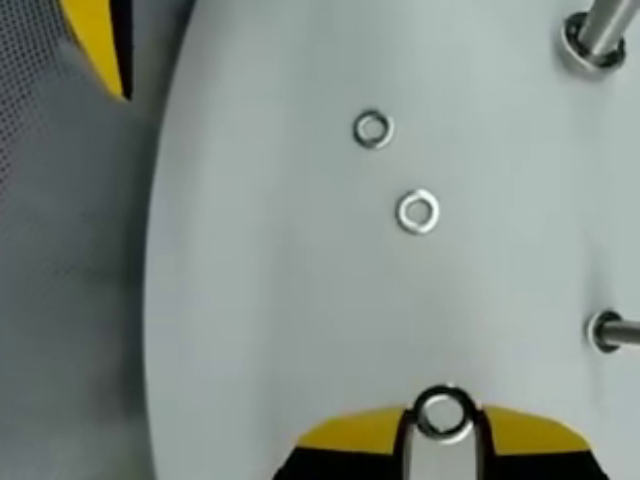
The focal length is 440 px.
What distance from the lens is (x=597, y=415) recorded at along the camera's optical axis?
0.513ft

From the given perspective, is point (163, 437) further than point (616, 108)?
Yes

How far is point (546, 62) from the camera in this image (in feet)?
0.617

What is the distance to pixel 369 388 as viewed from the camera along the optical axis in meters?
0.183

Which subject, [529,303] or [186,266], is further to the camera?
[186,266]

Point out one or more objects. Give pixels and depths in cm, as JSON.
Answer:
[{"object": "small bolt", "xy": [634, 330], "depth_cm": 12.7}, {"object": "small washer", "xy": [445, 415], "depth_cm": 13.4}]

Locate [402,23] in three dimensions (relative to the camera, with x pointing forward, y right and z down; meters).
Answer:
(0.210, 0.039, -0.115)

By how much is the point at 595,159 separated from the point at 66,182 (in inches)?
11.29

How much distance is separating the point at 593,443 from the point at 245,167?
0.697ft

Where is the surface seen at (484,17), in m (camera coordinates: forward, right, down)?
(0.200, 0.083, -0.120)

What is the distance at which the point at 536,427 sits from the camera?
0.277ft

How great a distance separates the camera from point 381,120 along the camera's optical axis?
7.93 inches

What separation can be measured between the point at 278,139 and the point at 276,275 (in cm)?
6.6

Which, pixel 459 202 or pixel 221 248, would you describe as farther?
pixel 221 248

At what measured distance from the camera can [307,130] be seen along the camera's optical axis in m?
0.210

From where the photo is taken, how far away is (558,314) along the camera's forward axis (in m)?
0.169

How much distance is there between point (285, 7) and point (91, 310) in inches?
8.64

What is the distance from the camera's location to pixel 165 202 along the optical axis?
0.223 metres
